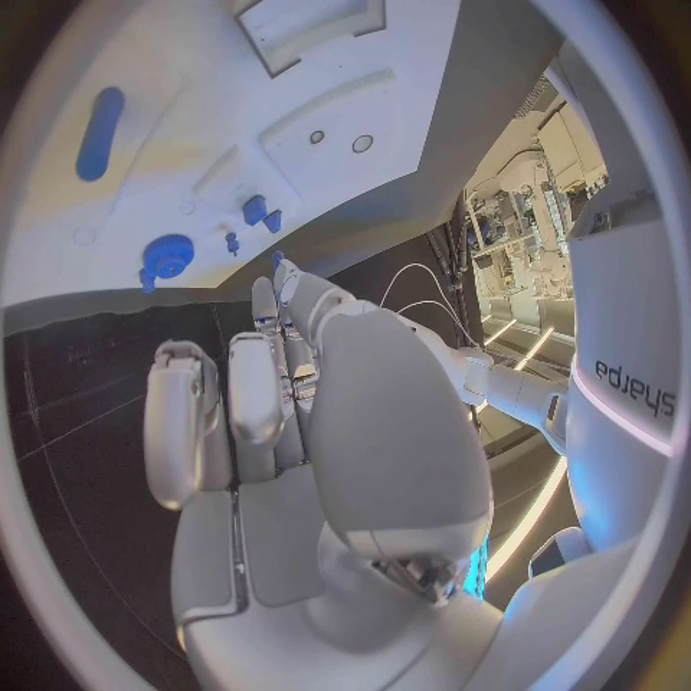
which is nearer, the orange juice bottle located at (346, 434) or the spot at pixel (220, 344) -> There isn't an orange juice bottle in this view.
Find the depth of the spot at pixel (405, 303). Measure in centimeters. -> 66.6 cm.
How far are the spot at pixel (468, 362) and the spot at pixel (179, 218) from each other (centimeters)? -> 56.2 cm.
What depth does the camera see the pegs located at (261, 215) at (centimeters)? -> 17.0 cm.
